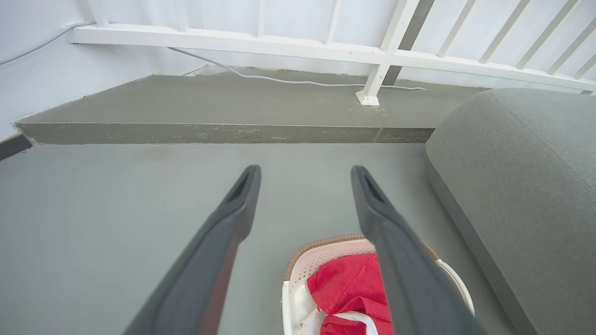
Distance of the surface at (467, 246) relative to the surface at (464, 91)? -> Close to 77.6 centimeters.
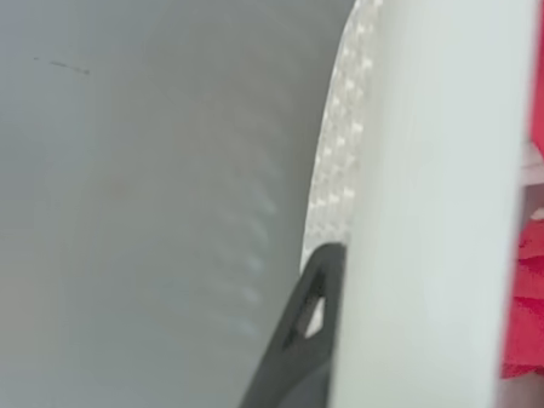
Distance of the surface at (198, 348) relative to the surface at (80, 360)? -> Close to 3.6 centimeters.
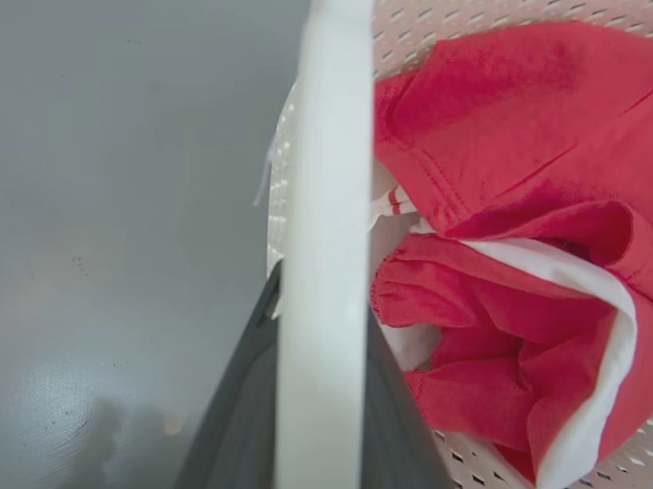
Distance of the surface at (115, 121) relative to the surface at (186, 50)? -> Close to 8.9 centimeters.
